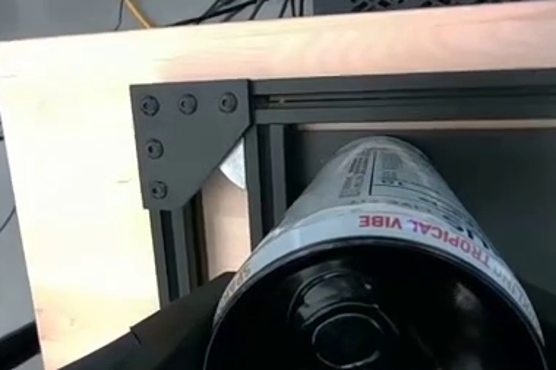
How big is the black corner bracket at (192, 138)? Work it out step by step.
True size ≈ 5.1 cm
Endpoints: (189, 82), (196, 192)
Size in pixels = sqrt((196 - 189)^2 + (192 - 82)^2) = 110 px
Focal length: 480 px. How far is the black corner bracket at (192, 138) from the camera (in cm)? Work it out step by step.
Depth = focal length * true size / size in pixels = 480 * 5.1 / 110 = 22.3 cm
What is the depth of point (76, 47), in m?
0.25
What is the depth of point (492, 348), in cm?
8.0
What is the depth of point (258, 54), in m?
0.22
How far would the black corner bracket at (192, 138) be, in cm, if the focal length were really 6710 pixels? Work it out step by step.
Depth = focal length * true size / size in pixels = 6710 * 5.1 / 110 = 311.1 cm
